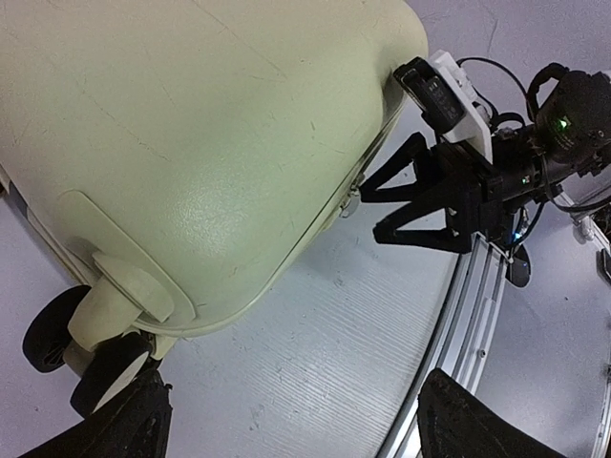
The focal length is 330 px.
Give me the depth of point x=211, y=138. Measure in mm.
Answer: 137
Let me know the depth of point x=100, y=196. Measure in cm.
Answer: 11.8
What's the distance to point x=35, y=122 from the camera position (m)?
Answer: 0.113
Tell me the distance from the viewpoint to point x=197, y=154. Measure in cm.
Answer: 13.3
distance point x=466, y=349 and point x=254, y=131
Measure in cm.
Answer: 38.7
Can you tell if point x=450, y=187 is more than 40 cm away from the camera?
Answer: nope
